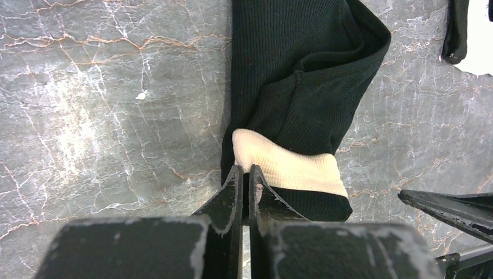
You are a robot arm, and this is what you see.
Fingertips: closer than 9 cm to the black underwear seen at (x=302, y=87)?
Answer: yes
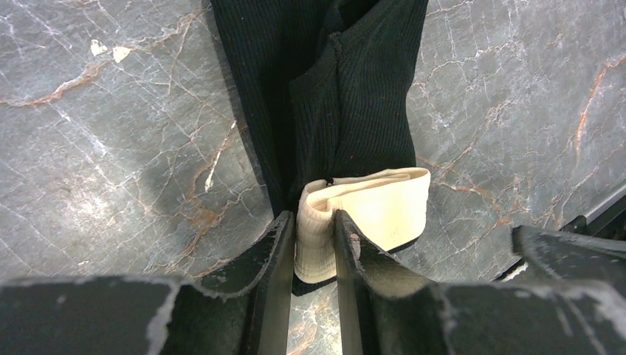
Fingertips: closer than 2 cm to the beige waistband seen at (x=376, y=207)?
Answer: no
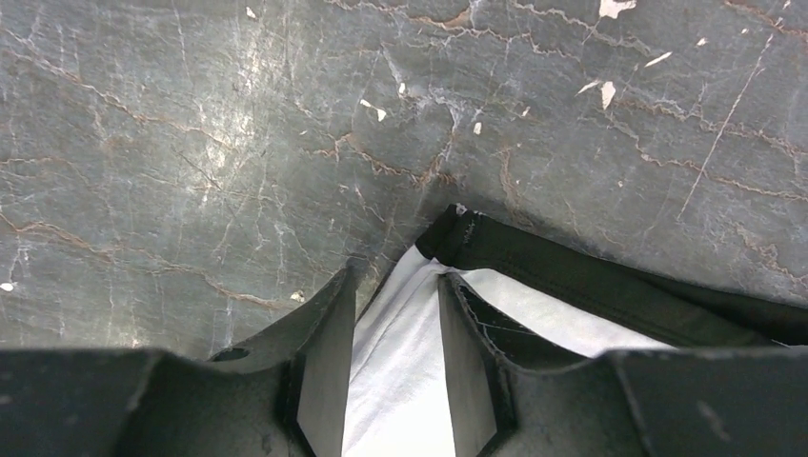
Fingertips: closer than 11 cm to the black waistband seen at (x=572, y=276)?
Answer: yes
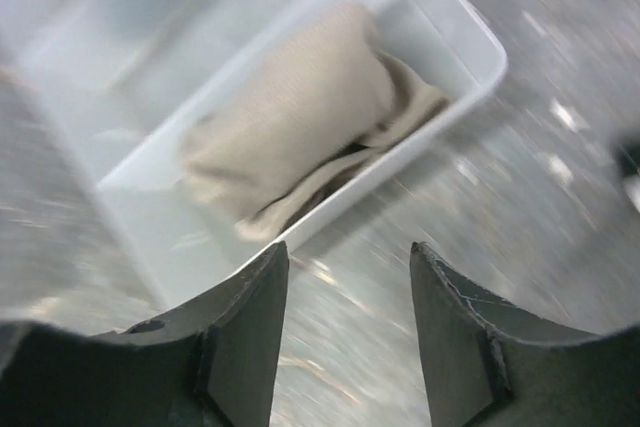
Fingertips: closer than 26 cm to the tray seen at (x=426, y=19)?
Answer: yes
